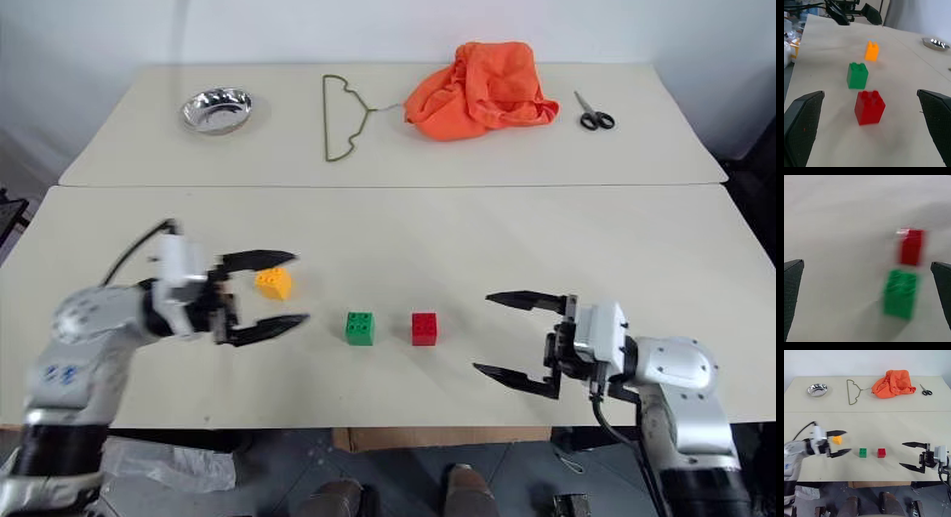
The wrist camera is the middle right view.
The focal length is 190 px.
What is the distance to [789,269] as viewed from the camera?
8.0 cm

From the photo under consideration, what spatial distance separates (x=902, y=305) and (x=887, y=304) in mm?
16

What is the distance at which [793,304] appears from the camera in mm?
85

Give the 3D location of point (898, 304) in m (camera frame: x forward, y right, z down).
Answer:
(0.189, 0.030, 0.045)

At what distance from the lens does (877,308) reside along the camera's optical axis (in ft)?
0.684

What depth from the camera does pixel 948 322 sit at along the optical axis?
87 mm

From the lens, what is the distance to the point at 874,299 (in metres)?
0.219

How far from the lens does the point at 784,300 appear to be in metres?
0.072

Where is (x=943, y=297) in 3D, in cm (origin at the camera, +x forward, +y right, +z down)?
(9.3, 3.6, 1.9)

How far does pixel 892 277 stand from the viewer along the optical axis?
0.198 metres

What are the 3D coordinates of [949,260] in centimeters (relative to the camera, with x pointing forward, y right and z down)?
(26.8, 11.2, 0.2)

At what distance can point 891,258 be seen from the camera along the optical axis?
27.6cm

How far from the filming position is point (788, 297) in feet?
0.253
